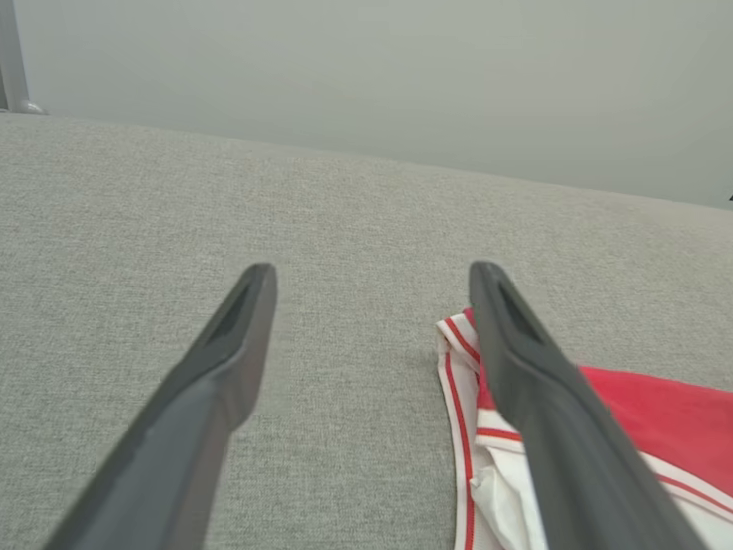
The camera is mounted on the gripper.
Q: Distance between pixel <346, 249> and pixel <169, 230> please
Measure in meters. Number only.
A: 0.119
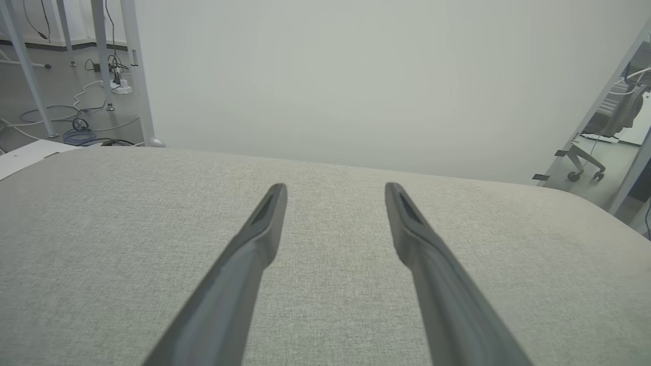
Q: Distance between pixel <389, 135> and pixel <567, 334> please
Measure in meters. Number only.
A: 0.529
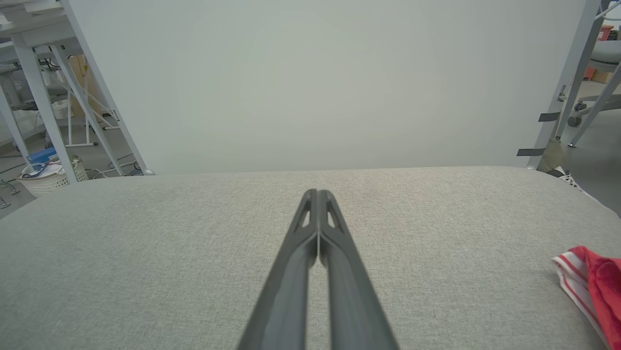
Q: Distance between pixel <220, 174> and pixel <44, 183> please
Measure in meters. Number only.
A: 1.348
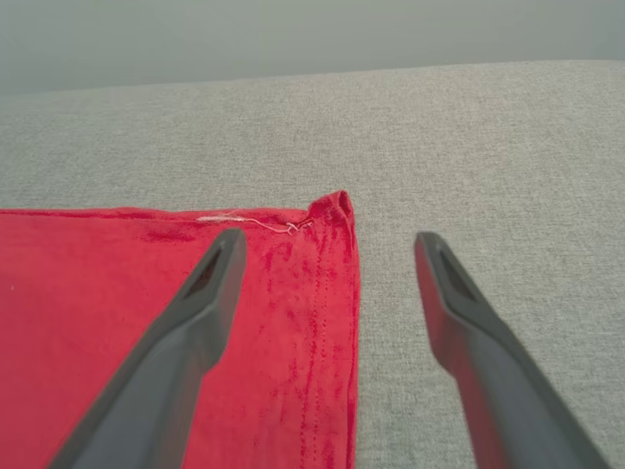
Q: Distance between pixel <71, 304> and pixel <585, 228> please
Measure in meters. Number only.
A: 0.270
